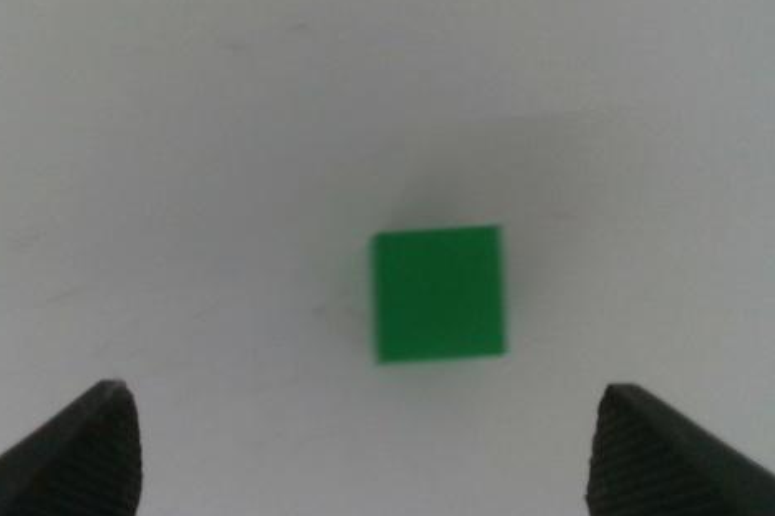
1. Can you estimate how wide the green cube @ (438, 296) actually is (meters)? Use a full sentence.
The real width of the green cube @ (438, 296) is roughly 0.056 m.
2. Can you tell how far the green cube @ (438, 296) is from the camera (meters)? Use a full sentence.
Along the camera's viewing axis, the green cube @ (438, 296) is 0.315 m out.
